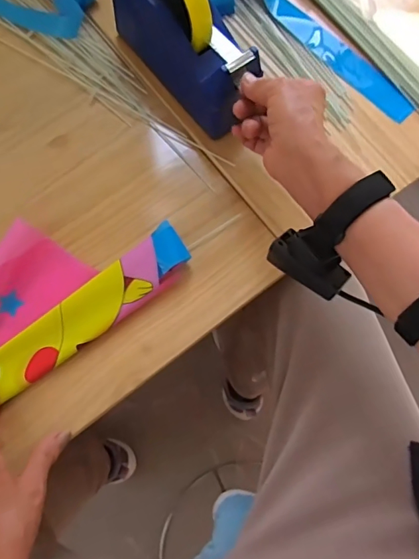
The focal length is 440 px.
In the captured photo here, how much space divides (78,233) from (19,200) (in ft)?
0.279

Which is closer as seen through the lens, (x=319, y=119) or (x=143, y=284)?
(x=319, y=119)

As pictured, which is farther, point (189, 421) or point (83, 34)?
point (189, 421)

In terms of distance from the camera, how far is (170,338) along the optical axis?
0.458m

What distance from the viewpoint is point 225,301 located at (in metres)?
0.474

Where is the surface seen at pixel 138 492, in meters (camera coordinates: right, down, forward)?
(-0.143, 0.424, 0.866)

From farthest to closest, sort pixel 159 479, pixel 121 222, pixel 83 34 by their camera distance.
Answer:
pixel 159 479, pixel 83 34, pixel 121 222

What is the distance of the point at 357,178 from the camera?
14.11 inches

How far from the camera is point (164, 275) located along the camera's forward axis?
0.465 metres

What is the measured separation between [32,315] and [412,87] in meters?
0.513

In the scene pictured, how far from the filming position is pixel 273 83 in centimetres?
39.5

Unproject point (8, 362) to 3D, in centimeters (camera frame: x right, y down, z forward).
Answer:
(-20.6, 8.5, 43.6)

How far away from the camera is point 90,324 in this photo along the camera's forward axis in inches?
17.57

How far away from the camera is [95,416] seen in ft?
1.444

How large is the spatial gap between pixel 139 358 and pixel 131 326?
0.109ft

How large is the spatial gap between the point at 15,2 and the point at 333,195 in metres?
0.500

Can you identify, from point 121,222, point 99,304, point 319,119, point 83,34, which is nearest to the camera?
point 319,119

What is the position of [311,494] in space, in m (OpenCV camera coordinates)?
(0.093, 0.196, 0.410)

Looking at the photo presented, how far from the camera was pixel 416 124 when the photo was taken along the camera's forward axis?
1.770 ft

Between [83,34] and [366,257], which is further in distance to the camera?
[83,34]

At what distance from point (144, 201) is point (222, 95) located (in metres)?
0.140

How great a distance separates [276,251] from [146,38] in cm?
30.3

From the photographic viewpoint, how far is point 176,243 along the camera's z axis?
0.470m
